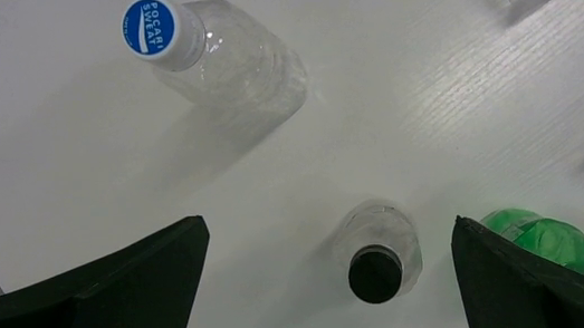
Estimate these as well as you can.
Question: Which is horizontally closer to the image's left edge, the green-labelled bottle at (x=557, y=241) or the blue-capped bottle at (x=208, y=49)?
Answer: the blue-capped bottle

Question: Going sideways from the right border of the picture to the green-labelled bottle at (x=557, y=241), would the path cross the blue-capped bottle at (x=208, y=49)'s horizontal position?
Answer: no

